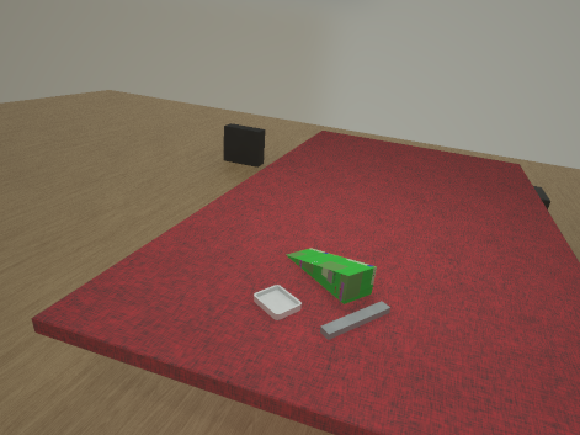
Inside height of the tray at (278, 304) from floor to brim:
8 millimeters
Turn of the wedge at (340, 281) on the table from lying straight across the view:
57 degrees
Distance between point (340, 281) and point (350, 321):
78 millimeters
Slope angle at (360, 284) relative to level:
90 degrees
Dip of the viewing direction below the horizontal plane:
24 degrees
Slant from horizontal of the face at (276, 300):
0 degrees
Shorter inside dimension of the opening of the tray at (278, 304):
47 millimeters
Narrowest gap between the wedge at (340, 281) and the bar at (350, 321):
35 millimeters
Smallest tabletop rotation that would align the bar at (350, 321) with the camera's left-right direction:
34 degrees
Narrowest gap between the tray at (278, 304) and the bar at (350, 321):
59 millimeters
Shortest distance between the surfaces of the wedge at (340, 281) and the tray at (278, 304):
72 millimeters
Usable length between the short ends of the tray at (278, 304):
61 millimeters
